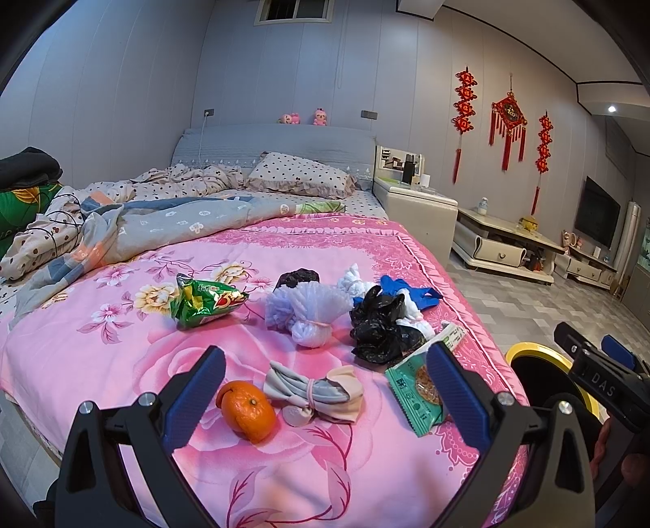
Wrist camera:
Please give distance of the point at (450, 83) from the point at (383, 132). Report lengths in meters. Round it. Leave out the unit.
1.0
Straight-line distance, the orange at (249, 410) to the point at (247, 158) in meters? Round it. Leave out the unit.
2.3
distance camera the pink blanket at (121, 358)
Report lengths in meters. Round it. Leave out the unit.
0.2
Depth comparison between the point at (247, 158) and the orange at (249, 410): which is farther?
point at (247, 158)
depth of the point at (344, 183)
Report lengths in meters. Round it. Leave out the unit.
1.7
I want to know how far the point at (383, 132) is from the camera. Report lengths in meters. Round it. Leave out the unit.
2.1
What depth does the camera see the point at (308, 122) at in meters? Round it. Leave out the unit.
2.1
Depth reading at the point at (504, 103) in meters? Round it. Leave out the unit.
1.7
